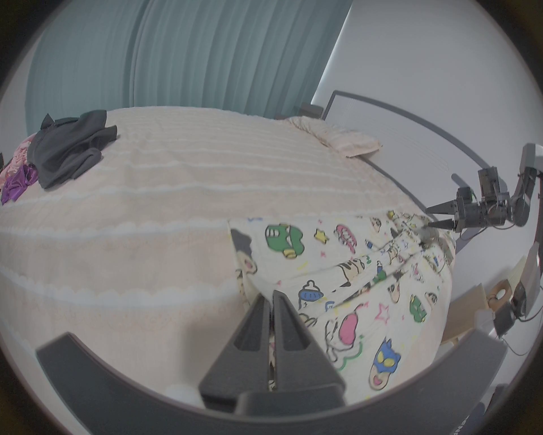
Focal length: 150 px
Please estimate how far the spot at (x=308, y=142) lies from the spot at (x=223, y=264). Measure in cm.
about 75.7 cm
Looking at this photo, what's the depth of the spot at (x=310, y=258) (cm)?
about 15.2 cm
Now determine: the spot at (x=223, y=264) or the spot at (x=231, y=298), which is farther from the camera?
the spot at (x=223, y=264)
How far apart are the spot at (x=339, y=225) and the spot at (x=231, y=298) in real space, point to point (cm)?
about 17.7 cm
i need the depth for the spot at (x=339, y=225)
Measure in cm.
about 20.9 cm
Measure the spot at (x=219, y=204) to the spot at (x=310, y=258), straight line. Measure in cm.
about 13.2 cm
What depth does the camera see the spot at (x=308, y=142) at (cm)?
about 70.0 cm
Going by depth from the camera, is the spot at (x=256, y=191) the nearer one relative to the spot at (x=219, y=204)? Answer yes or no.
no
